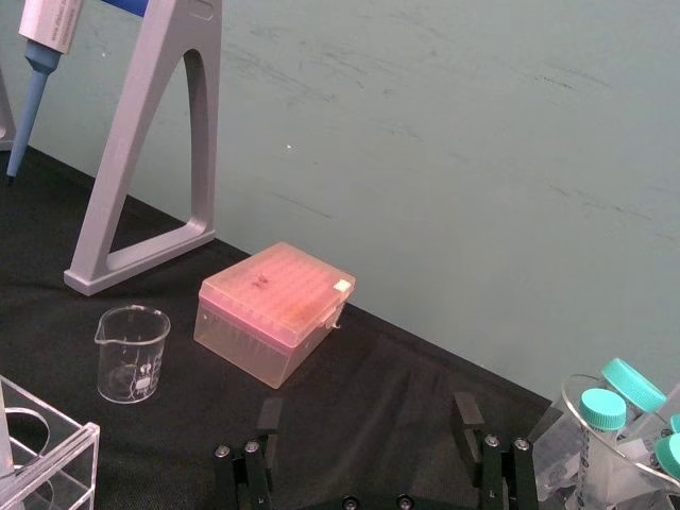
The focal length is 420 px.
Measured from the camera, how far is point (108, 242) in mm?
321

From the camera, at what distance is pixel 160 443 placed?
241 mm

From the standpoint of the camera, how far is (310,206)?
725 millimetres

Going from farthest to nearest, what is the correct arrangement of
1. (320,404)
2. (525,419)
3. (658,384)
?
(658,384) > (525,419) > (320,404)

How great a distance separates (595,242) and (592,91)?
0.21 m

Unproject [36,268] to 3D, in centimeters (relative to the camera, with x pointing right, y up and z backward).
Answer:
(-24.8, -0.5, -33.4)

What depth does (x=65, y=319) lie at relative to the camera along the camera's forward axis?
299 millimetres

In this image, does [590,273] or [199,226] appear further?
[590,273]

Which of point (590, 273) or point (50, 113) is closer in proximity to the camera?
point (590, 273)

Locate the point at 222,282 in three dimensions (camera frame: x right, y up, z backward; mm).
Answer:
(-90, -15, -311)

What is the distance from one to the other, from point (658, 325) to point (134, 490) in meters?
0.69

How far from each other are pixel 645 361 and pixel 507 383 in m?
0.37

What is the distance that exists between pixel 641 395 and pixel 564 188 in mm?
415

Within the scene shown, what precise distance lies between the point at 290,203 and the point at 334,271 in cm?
38.1

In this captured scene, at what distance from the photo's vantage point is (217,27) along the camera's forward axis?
1.070 ft

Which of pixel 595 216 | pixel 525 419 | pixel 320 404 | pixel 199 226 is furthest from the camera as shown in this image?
pixel 595 216

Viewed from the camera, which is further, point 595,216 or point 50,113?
point 50,113

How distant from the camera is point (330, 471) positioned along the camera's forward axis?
0.865 ft

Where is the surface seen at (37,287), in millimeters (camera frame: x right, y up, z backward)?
(-235, -20, -317)

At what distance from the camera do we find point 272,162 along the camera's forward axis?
0.72 metres

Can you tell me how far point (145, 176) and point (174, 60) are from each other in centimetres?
56.2

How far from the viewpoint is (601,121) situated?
0.55m

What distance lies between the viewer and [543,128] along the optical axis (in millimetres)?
575
